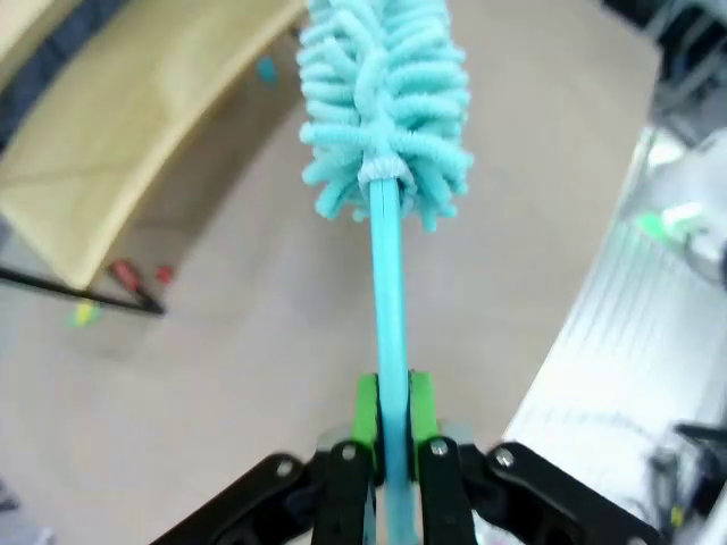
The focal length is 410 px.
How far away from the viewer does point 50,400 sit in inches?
15.89

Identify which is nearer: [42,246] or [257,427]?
[42,246]

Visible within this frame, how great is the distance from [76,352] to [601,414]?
758 millimetres

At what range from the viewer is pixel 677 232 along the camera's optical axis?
0.59 meters

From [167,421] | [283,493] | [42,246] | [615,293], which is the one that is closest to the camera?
[283,493]

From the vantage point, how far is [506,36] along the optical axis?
0.51 m

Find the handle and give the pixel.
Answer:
(386, 294)

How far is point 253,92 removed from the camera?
1.567 feet

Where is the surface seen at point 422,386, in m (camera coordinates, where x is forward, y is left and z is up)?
(0.134, -0.018, -0.036)

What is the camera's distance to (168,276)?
0.43 m

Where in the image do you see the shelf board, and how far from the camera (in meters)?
[126,136], 0.292 meters

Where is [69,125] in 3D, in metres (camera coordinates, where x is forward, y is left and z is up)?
(0.294, 0.278, 0.144)

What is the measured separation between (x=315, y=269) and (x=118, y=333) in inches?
9.78

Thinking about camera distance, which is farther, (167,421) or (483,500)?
(167,421)

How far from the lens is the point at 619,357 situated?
57.9 cm

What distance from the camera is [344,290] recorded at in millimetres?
439

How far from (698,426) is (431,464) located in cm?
57.1

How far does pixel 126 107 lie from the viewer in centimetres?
29.7

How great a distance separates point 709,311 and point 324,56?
2.709ft
